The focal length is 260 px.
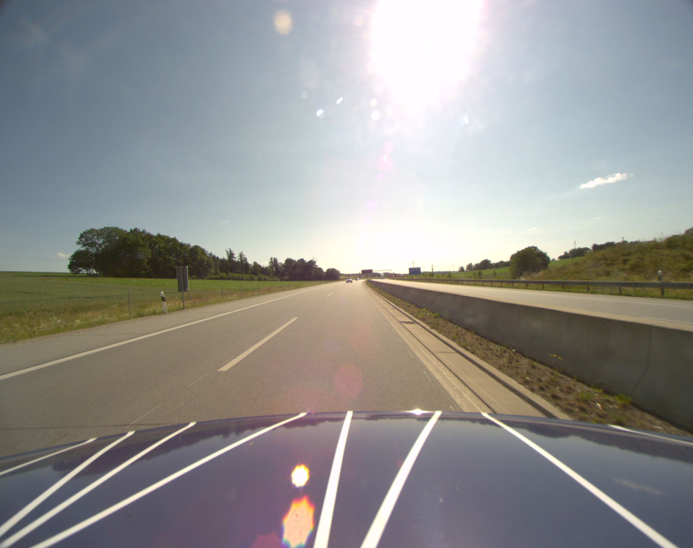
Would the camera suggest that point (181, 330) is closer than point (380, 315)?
Yes

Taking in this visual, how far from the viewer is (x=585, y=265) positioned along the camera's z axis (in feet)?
76.1

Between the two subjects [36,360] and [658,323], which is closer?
[36,360]

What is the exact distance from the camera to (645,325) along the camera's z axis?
6866mm

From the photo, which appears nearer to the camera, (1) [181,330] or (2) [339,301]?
(1) [181,330]

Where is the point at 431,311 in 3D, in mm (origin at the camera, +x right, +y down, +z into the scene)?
(3259, 1448, 10017)

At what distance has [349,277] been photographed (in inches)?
3106

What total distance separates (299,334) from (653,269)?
24587 mm

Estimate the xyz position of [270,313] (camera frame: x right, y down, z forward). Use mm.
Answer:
(-3653, 1927, 12623)

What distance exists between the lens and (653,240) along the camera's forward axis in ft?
65.5

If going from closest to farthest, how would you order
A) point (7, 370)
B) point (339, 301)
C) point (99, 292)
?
point (7, 370) < point (339, 301) < point (99, 292)

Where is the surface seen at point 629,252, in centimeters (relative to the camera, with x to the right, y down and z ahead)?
(2280, -171, 2082)

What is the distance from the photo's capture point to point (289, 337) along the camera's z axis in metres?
7.47

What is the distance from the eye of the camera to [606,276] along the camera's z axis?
2034cm

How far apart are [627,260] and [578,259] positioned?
650cm

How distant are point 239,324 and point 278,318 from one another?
5.70 ft

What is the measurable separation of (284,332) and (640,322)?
10.4 meters

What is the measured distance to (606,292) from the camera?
15375 mm

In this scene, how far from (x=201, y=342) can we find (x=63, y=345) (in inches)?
157

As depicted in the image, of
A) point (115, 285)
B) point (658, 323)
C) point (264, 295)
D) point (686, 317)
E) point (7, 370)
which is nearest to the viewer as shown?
point (7, 370)

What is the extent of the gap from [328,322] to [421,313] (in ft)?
12.4

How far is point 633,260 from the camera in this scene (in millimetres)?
19357

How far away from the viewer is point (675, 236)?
18253 mm
